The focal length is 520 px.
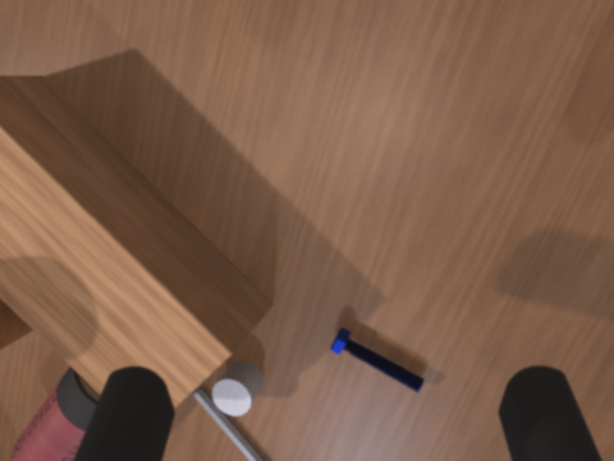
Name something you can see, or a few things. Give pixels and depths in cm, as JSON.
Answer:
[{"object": "block", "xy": [78, 236], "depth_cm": 16.8}, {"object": "cap", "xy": [238, 388], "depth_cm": 19.9}, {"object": "bolt", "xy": [376, 360], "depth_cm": 18.8}]

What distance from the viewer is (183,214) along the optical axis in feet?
0.658

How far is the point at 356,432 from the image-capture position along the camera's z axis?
0.207m

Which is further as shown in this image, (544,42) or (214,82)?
(214,82)

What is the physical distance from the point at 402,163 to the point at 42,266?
0.409 feet

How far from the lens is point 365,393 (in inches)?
7.89

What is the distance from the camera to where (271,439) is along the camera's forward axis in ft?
0.720

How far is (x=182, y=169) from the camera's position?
0.641 feet

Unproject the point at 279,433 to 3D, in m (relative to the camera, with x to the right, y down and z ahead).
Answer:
(-0.011, 0.085, 0.217)

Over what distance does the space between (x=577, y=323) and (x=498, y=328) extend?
0.026 m

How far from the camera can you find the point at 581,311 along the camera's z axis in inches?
6.64

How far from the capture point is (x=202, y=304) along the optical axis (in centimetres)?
17.1

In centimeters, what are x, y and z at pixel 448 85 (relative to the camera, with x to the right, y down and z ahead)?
(4.5, -4.6, 16.1)

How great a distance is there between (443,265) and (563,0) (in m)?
0.089

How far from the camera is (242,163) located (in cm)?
18.8

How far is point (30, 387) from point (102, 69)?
0.509 ft
